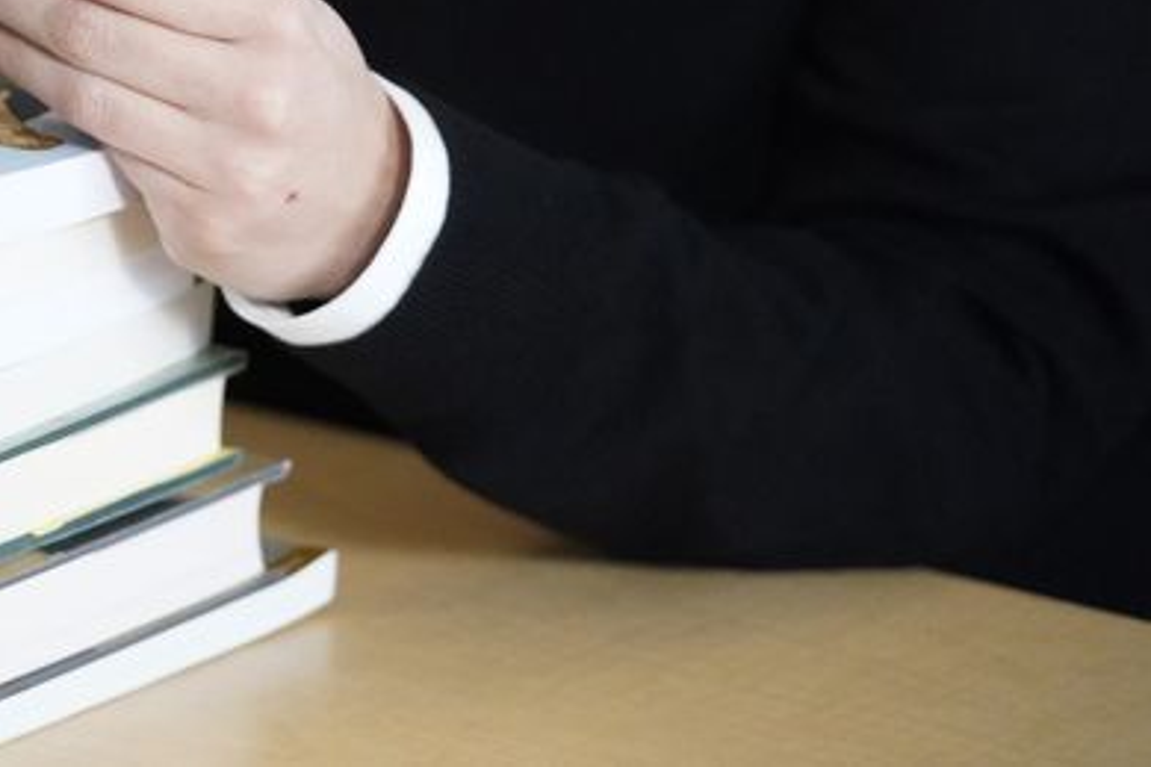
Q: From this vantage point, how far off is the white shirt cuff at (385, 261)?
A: 1.39 m
